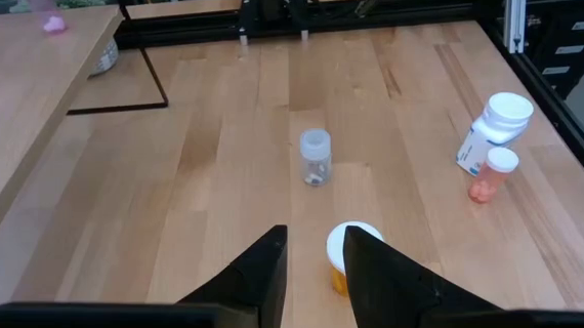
1. Estimate how far from the lens the larger white bottle at (x=493, y=125) is.
32.3 centimetres
2. Find the left/right offset of the larger white bottle at (x=493, y=125) relative to the tips of the gripper.
right: 19.2 centimetres
